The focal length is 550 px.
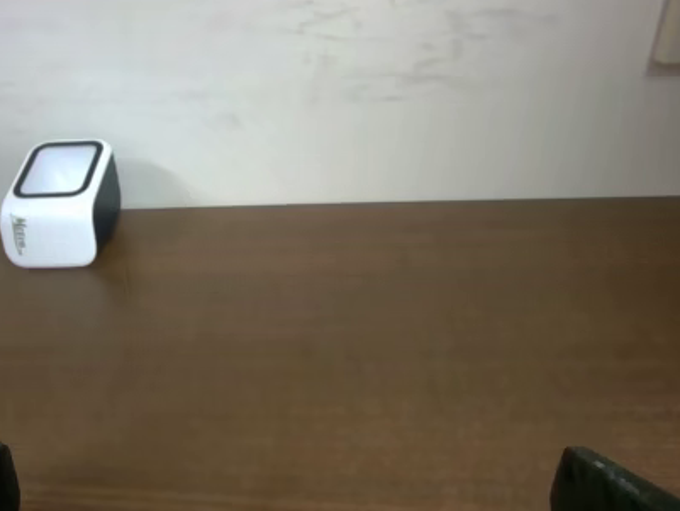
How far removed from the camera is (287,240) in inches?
21.78

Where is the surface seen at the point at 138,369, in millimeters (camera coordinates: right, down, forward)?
(-142, 80, 373)

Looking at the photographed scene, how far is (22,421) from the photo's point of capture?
0.325m

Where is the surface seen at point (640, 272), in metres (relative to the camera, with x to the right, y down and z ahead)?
(0.257, 0.015, 0.502)

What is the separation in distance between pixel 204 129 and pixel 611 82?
16.63 inches

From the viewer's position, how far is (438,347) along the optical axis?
0.402m

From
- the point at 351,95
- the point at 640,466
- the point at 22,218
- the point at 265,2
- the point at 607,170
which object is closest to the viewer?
the point at 640,466

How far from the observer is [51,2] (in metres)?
0.518

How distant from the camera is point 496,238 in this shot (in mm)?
559

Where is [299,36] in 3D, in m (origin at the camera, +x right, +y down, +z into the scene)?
(-0.042, -0.217, 0.549)

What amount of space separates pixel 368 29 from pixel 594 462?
1.732 feet

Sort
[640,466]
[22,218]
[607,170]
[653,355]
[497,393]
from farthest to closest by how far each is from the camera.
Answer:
[607,170], [22,218], [653,355], [497,393], [640,466]

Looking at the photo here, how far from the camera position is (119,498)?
0.915ft

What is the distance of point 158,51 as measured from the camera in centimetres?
54.7

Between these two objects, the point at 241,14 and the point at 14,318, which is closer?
the point at 14,318

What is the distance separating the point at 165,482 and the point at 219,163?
1.290 ft

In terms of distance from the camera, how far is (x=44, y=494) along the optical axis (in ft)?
0.912

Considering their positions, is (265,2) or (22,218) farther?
(265,2)

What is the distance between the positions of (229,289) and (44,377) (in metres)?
0.163

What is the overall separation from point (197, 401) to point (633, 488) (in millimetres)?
304

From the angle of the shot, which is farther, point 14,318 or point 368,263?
point 368,263

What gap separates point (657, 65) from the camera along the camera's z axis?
586 millimetres

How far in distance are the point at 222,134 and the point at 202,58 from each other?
0.264 ft
